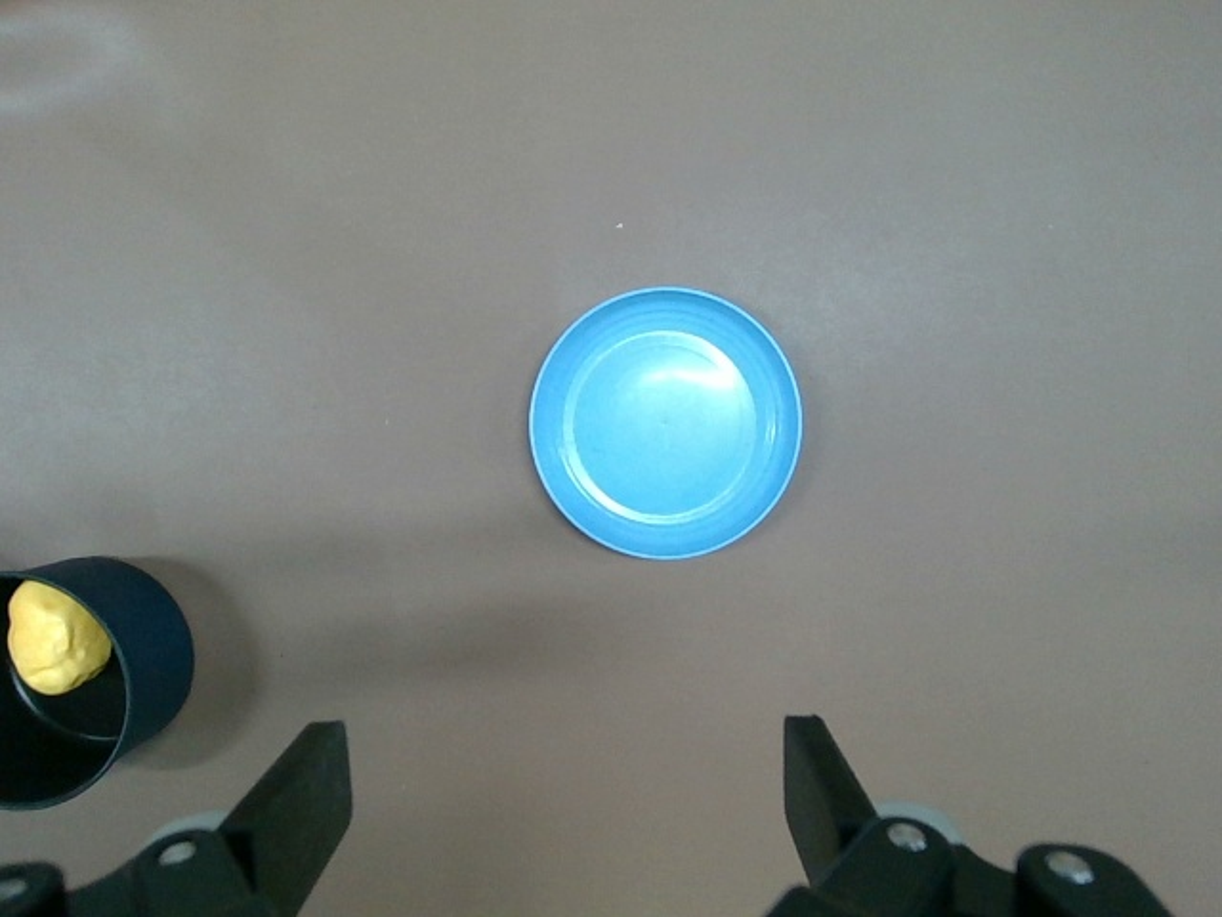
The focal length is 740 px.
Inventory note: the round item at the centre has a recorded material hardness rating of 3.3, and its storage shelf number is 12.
### Confirm or deny: the thing near x=56, y=639 is wider than 10cm. (yes/no)
No.

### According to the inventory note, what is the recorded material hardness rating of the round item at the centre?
A rating of 3.3.

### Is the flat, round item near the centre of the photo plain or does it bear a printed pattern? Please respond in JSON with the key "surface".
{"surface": "plain"}

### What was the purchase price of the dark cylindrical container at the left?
The price of the container cannot be determined from the photo.

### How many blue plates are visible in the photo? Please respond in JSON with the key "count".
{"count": 1}

